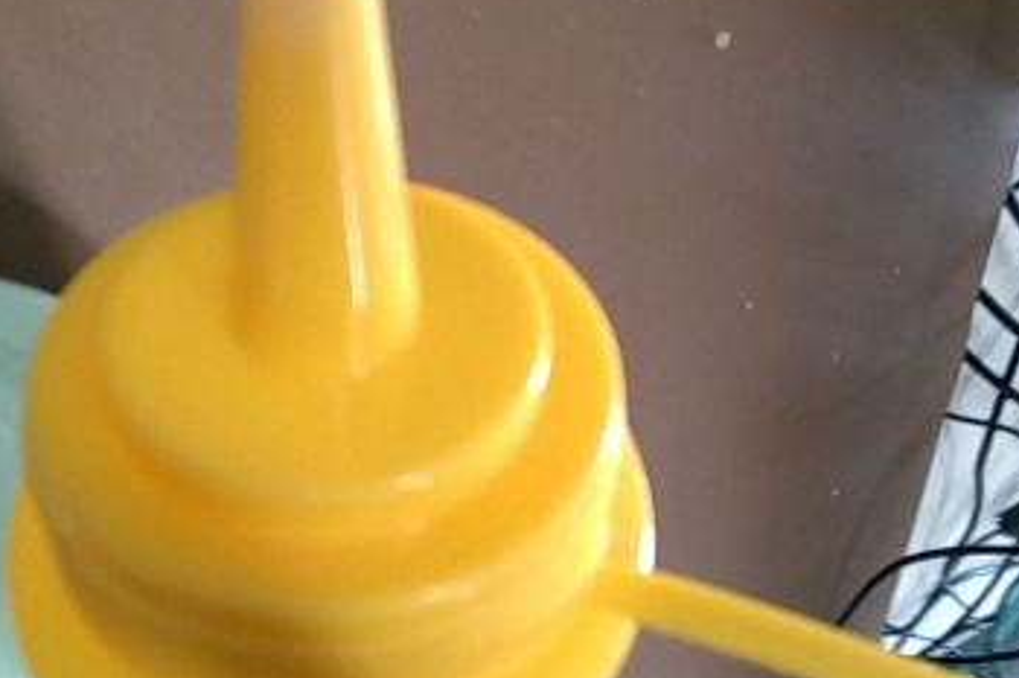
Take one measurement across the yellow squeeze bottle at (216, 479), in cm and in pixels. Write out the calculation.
Actual span ≈ 9.6 cm
Edges: (13, 587), (584, 285)
Apparent span = √((584 - 13)² + (587 - 285)²) = 646 px
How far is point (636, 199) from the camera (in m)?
0.327
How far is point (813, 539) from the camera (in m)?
0.524
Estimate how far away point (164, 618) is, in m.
0.131
